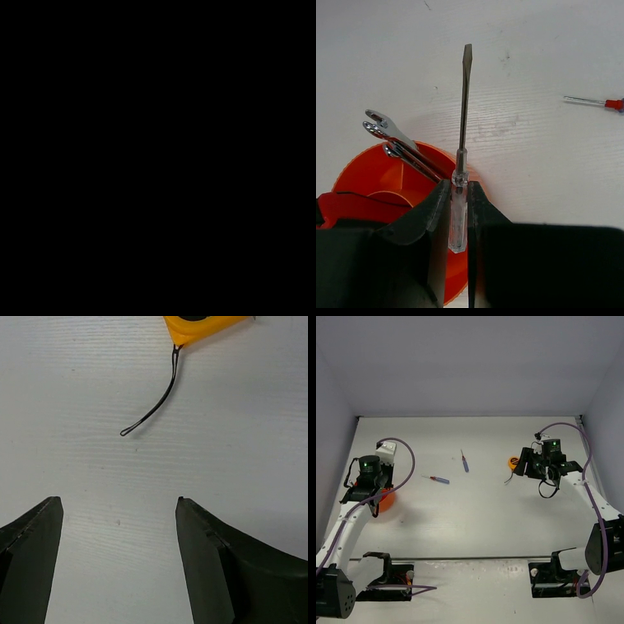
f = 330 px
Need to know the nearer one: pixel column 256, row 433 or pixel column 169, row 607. pixel column 256, row 433
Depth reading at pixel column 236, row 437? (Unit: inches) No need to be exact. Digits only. 10
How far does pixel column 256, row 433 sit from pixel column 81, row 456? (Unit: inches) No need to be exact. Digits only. 6
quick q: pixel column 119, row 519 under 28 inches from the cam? Yes.
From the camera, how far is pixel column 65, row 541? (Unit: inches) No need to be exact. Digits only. 12
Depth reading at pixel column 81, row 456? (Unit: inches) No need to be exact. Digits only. 11
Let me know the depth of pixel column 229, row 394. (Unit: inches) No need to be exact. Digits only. 10
